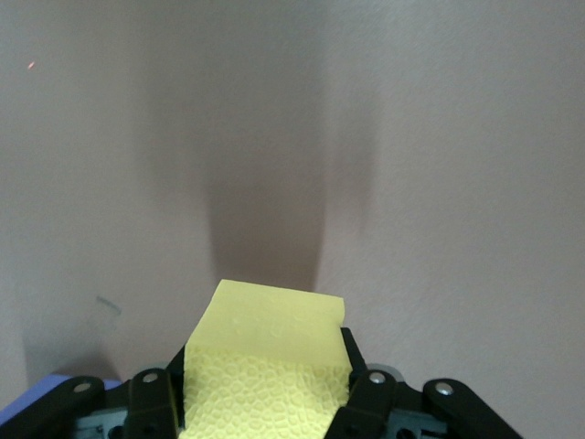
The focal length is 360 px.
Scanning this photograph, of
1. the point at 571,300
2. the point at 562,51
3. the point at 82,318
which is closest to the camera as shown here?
the point at 562,51

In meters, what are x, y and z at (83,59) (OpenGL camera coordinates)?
(-0.132, 0.102, -0.219)

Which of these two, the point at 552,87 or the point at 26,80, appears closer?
the point at 552,87

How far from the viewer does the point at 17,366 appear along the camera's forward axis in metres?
0.264

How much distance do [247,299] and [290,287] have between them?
0.082m

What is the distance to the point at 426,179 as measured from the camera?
0.211 meters

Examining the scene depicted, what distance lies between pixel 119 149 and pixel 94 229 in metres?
0.057

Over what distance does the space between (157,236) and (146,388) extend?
0.462ft

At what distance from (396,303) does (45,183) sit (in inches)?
9.68

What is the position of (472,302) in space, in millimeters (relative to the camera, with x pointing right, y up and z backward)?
(111, -50, -221)

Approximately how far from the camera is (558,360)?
22.2 cm

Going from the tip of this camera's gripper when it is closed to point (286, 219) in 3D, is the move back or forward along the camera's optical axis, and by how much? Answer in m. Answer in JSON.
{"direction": "forward", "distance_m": 0.060}

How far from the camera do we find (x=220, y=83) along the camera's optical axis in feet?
0.701

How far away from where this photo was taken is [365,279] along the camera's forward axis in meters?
0.226

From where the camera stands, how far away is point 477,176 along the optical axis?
0.208m

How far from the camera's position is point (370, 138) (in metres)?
0.211

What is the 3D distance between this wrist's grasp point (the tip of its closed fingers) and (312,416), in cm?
4.6

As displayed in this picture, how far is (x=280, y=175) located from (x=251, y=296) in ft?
0.296

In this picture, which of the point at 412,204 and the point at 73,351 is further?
the point at 73,351

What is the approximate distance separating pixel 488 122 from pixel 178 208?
7.68 inches

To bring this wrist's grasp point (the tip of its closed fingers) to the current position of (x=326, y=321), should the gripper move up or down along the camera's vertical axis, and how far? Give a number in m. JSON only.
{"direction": "up", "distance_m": 0.022}

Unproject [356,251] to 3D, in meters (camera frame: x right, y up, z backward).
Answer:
(0.038, -0.018, -0.223)

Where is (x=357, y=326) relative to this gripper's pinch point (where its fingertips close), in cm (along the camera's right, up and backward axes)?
(5.1, -0.5, -6.7)

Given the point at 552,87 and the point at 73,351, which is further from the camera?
the point at 73,351

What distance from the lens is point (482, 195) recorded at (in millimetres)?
210

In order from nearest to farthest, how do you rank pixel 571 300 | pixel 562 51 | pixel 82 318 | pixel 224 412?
1. pixel 224 412
2. pixel 562 51
3. pixel 571 300
4. pixel 82 318

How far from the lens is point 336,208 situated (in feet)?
0.721
